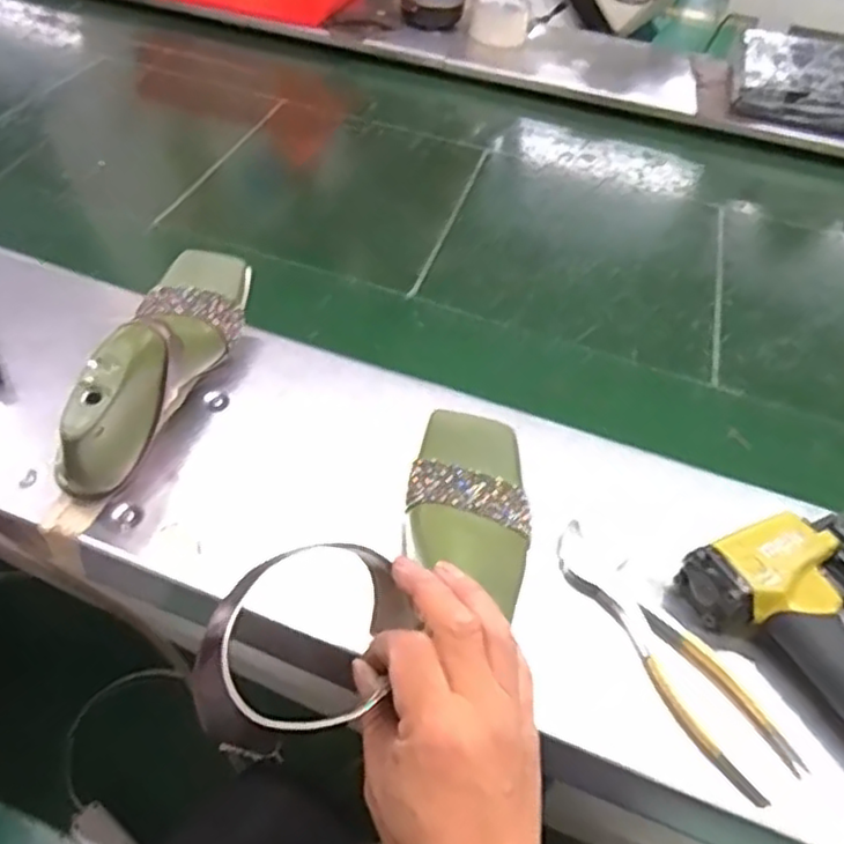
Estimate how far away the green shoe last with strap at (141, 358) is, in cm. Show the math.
Edge pixels: (245, 259), (60, 488)
Actual size ≈ 22.6 cm
Size in the image = √((245 − 60)² + (488 − 259)²) = 294 px
Focal length ≈ 750 px
Depth = focal length × actual size / size in the image = 750 × 22.6 / 294 = 57.7 cm
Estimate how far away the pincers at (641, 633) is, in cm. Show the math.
Edge pixels: (573, 521), (798, 777)
Actual size ≈ 22.2 cm
Size in the image = √((798 − 573)² + (777 − 521)²) = 341 px
Depth = focal length × actual size / size in the image = 750 × 22.2 / 341 = 48.8 cm
